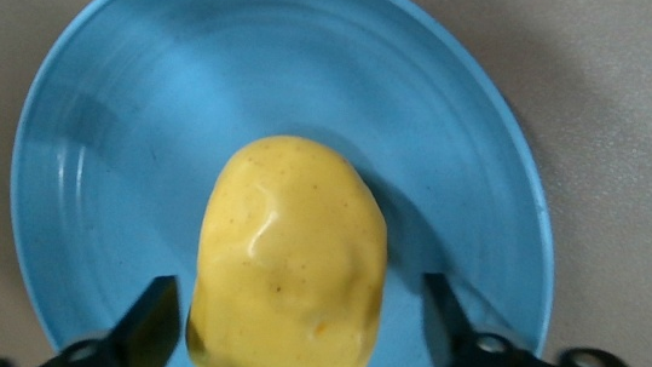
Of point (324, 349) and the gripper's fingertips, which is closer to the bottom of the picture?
point (324, 349)
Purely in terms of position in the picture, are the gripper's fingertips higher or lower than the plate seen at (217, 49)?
lower
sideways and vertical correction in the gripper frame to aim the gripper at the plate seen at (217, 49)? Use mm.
left: 28 mm; up: 87 mm
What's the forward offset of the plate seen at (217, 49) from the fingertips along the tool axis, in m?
0.006 m
